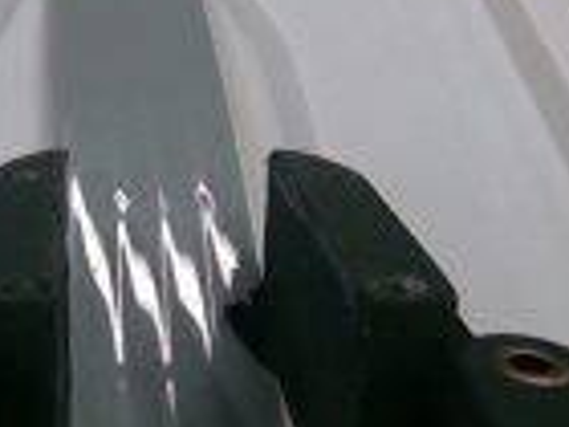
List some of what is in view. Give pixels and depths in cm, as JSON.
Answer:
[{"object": "handle", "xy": [132, 54], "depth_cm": 13.2}]

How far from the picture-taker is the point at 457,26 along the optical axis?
17.1 cm

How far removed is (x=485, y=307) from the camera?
126mm

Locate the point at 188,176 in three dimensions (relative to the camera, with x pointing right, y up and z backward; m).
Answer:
(-0.013, 0.005, -0.114)

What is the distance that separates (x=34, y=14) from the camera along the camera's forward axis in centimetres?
15.3

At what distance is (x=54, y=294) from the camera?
70 millimetres

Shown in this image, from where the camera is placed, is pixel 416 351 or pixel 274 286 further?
pixel 274 286

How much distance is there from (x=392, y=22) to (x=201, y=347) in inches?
3.63

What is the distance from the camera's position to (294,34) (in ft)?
0.54

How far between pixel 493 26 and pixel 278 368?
10.0 cm

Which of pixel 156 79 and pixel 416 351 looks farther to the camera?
pixel 156 79

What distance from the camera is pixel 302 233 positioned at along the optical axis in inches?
3.44

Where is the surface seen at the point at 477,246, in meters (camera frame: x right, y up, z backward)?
(0.026, -0.004, -0.132)

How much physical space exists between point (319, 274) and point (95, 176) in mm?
39

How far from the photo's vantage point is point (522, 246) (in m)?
0.13

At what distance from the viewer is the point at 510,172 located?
0.14m

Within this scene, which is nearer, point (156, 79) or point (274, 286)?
point (274, 286)
